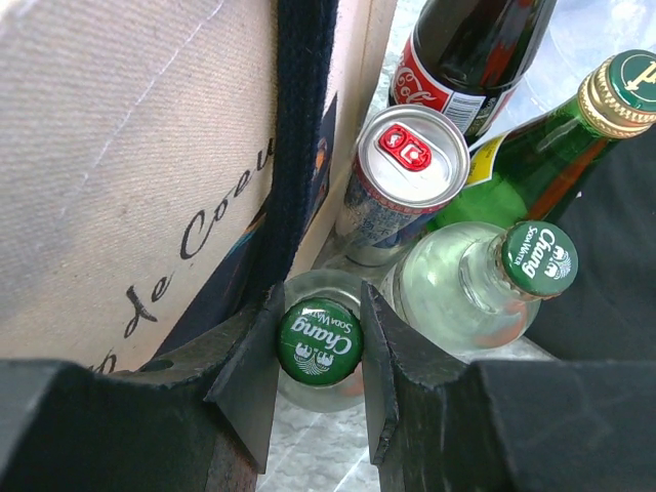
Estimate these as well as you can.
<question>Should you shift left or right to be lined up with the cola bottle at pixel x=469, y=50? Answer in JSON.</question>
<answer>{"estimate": "right"}</answer>
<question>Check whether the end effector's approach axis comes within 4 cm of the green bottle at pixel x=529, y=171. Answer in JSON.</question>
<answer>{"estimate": false}</answer>
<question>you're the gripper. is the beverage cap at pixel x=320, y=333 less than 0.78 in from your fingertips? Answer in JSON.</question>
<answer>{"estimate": false}</answer>
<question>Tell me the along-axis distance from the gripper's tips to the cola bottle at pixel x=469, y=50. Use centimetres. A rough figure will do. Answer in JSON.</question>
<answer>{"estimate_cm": 9}</answer>
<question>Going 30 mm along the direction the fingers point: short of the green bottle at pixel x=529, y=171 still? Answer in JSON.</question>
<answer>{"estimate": true}</answer>
